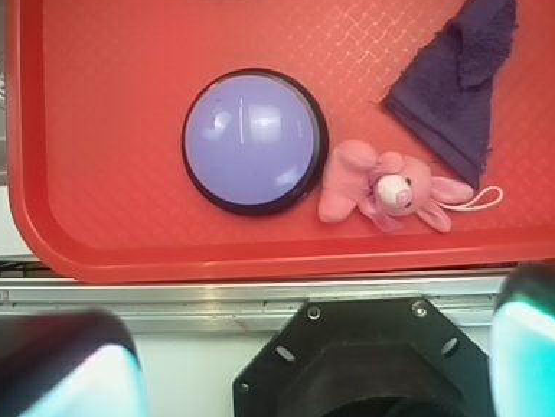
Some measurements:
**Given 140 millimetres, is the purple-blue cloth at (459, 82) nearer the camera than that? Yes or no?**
No.

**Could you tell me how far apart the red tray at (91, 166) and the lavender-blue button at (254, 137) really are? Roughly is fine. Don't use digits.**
One hundred eight millimetres.

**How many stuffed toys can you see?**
One stuffed toy

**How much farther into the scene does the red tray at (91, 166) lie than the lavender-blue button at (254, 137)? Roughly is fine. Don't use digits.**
Forty millimetres.

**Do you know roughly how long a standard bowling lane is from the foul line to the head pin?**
About 18.3 metres (60 feet)

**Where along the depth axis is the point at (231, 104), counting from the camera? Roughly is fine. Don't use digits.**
Two hundred fifty-four millimetres.

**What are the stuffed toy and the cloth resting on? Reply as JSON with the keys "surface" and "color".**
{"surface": "tray", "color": "red"}

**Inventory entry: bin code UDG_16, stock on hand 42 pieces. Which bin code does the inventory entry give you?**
The inventory entry gives the bin code UDG_16.

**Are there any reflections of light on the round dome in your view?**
Yes, bright reflections show on the dome's shiny top.

